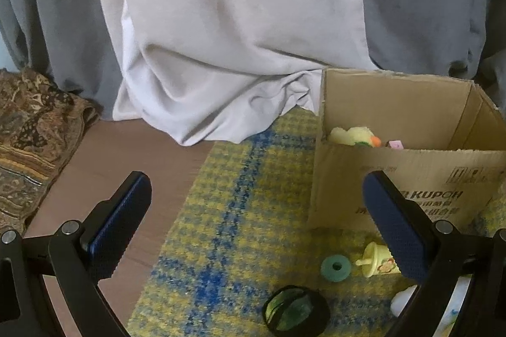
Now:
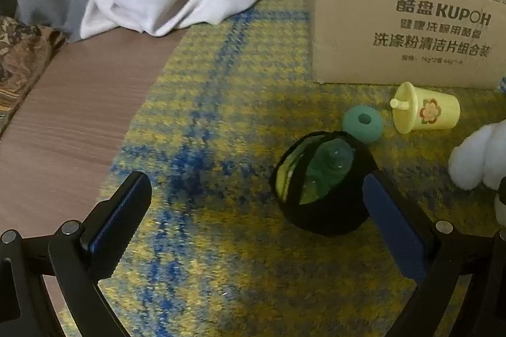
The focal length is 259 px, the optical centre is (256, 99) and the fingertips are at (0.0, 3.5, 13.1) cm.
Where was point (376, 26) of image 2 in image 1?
[360, 204]
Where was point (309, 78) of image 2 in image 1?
[306, 221]
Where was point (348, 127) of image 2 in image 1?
[324, 271]
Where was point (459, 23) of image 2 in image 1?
[432, 199]
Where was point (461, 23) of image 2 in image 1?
[433, 199]
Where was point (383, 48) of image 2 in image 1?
[363, 215]
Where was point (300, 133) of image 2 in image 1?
[290, 268]
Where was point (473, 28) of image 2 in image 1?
[444, 201]
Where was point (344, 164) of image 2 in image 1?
[305, 314]
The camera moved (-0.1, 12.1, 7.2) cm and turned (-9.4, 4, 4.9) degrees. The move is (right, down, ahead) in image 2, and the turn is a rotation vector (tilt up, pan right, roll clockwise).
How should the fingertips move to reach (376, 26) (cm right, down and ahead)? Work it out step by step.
Match in image 1: (360, 204)
Lens distortion: too large to triangulate
Depth: about 19.2 cm
Right of the camera: about 10.0 cm
Down from the camera: about -6.0 cm
Offset = (right, down, depth) - fingertips = (10.0, -6.0, 19.2) - (0.0, 3.5, 13.1) = (10.0, -9.5, 6.1) cm
Would closing now pinch that exact spot? no
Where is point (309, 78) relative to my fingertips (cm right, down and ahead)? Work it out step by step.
Match in image 1: (306, 221)
Lens distortion: too large to triangulate
Depth: about 26.1 cm
Right of the camera: about 5.5 cm
Down from the camera: about -2.1 cm
Offset = (right, down, depth) - fingertips = (5.5, -2.1, 26.1) - (0.0, 3.5, 13.1) = (5.5, -5.6, 13.0) cm
Would closing now pinch that exact spot? no
